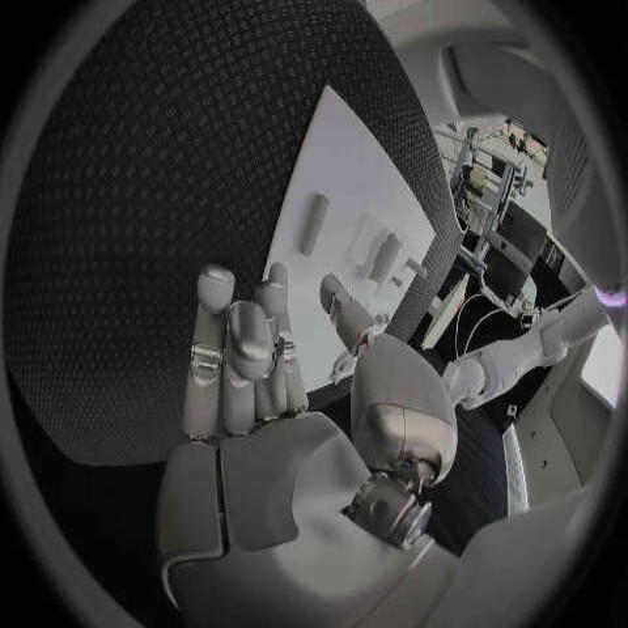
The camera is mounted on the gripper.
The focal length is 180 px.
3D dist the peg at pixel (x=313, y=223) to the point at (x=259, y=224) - 51 mm.
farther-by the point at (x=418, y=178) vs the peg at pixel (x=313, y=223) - 62 mm.
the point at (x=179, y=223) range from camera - 109 mm.
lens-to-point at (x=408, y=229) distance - 275 mm.
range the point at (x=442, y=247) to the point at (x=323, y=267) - 481 mm.
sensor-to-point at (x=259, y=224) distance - 150 mm.
